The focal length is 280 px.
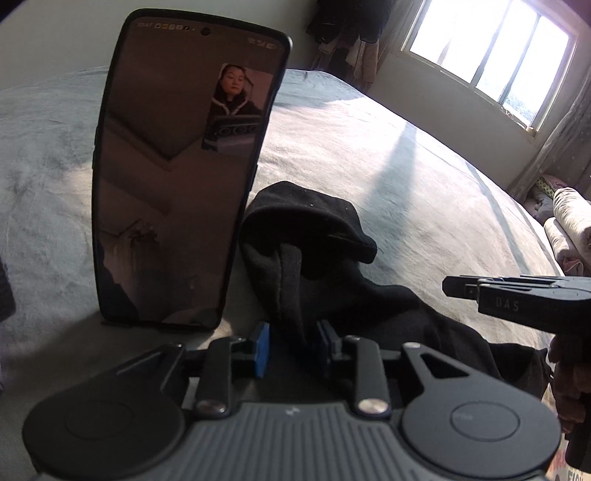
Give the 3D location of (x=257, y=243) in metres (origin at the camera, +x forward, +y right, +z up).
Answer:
(0.196, -0.024, 0.012)

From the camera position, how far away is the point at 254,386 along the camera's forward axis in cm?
14.3

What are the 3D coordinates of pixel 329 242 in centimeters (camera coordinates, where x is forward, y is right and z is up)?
(20.8, 2.9, 1.4)

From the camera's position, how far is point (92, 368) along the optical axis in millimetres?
113

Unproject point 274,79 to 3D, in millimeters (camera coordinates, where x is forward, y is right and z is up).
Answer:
(99, -7, 77)

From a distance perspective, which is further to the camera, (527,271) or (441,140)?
(441,140)

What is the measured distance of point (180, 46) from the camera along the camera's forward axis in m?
0.080

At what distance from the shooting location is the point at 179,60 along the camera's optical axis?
83 mm

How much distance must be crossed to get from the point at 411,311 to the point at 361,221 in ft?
0.420

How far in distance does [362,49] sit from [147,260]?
2453mm

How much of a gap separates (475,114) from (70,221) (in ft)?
8.618

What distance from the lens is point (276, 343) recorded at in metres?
0.161

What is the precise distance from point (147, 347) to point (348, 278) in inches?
5.60

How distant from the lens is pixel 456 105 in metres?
1.770

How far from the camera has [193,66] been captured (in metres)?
0.087

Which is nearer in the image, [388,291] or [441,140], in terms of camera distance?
[388,291]

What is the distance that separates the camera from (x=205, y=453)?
45 mm

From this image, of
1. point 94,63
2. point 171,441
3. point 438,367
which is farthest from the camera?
point 94,63

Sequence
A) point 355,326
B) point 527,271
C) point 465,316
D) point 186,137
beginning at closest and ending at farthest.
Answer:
1. point 186,137
2. point 355,326
3. point 465,316
4. point 527,271

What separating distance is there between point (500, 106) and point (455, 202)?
2.174 meters

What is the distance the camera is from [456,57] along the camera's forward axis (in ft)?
5.303

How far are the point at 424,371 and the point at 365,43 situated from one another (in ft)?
8.321
